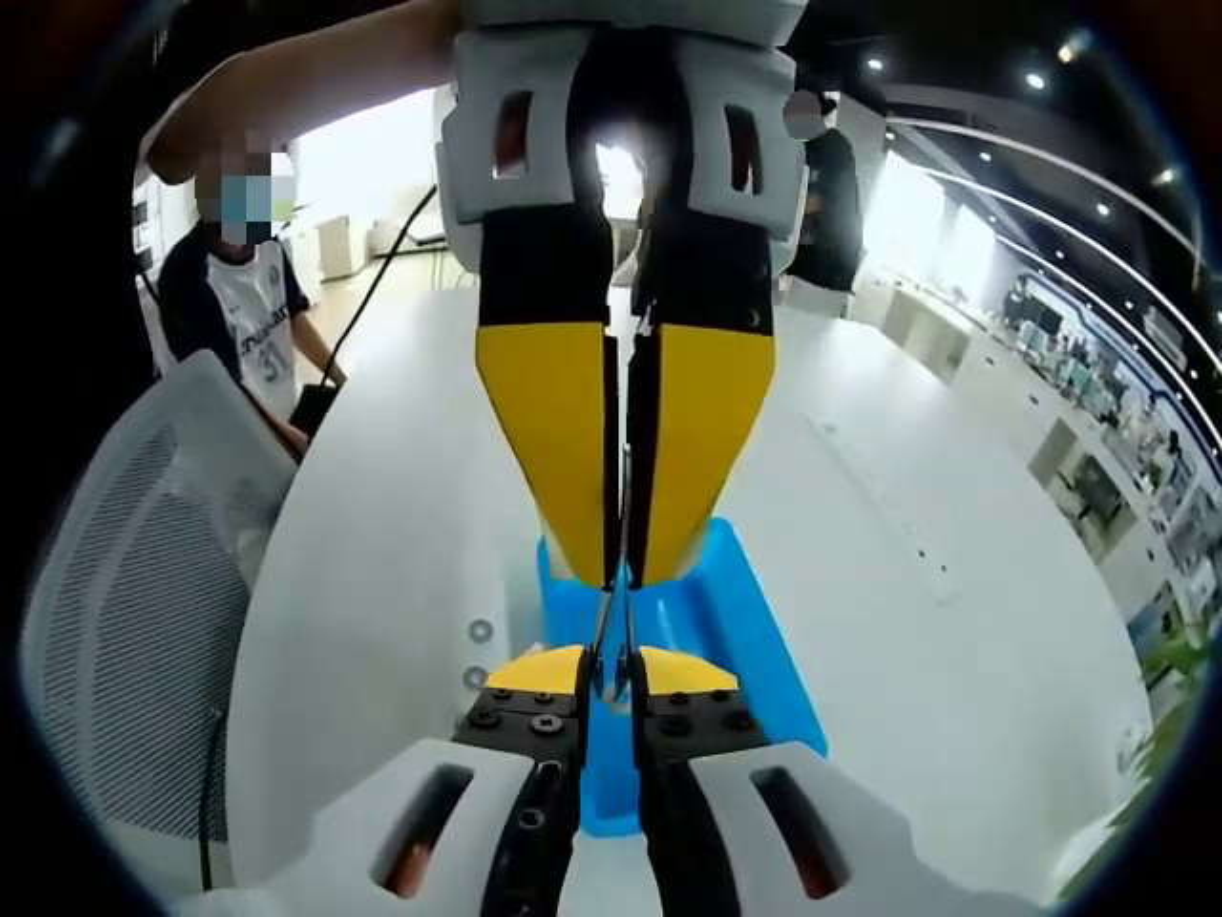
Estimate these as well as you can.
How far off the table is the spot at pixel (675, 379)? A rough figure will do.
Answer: Roughly 205 millimetres
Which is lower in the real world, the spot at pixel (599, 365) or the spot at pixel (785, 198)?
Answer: The spot at pixel (599, 365)
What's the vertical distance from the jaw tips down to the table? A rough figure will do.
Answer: Roughly 107 millimetres
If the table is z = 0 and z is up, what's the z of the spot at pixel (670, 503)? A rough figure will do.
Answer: Roughly 186 millimetres
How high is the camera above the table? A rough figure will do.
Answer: Roughly 236 millimetres
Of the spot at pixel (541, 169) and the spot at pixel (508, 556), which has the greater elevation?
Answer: The spot at pixel (541, 169)
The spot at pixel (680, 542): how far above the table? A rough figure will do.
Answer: Roughly 180 millimetres
